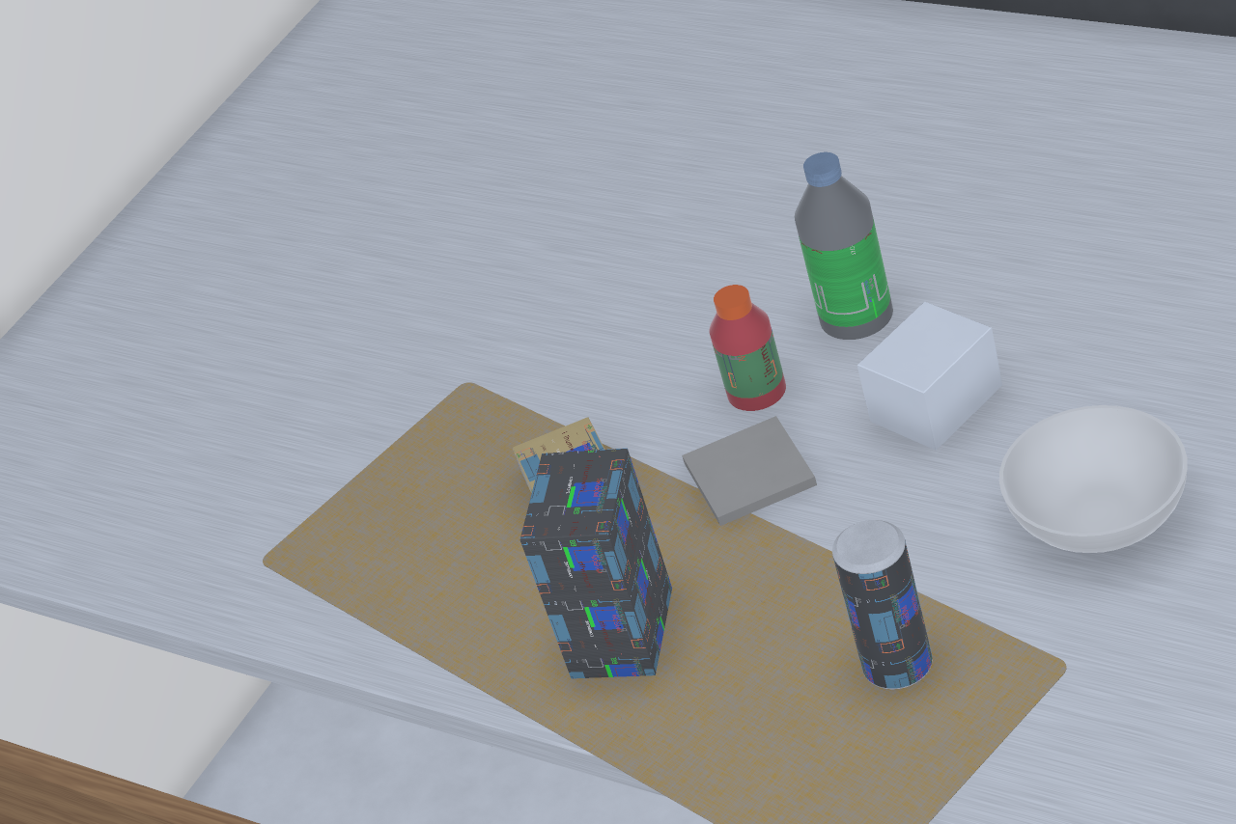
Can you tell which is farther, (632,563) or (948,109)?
(948,109)

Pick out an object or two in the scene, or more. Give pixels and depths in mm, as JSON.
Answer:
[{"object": "bottle", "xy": [745, 350], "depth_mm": 2210}, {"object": "can", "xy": [883, 603], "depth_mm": 1921}]

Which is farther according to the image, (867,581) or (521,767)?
(521,767)

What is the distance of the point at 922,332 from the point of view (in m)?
2.178

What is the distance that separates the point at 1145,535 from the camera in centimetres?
200.6

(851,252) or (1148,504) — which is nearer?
(1148,504)

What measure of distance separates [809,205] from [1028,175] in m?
0.281

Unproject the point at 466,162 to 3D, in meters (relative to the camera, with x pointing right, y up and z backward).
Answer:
(-0.149, 0.246, -2.622)

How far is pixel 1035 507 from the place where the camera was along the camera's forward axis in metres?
2.076

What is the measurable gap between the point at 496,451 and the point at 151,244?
0.542m

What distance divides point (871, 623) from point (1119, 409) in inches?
11.63

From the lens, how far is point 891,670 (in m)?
1.968

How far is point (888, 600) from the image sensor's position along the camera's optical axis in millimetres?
1921

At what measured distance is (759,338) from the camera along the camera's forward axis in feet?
7.243

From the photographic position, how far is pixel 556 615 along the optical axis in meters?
2.024

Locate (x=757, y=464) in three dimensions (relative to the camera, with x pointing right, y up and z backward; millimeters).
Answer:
(115, -43, -2189)

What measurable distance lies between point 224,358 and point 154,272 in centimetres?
17.8

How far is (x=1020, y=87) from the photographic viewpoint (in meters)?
2.501
